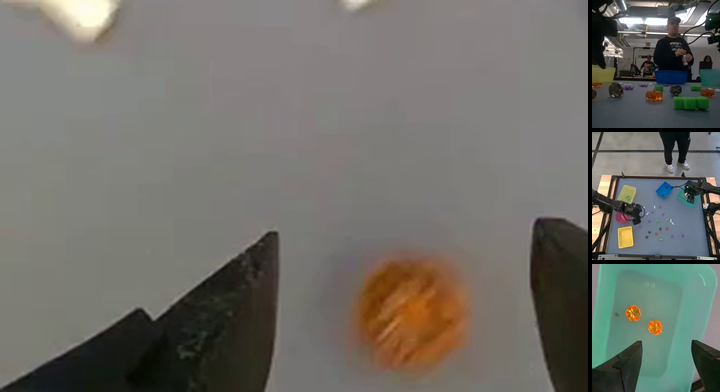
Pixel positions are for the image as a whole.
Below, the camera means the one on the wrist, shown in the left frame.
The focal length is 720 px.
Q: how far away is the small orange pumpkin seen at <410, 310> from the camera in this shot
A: about 150 mm
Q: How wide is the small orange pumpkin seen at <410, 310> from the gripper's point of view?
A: about 24 mm
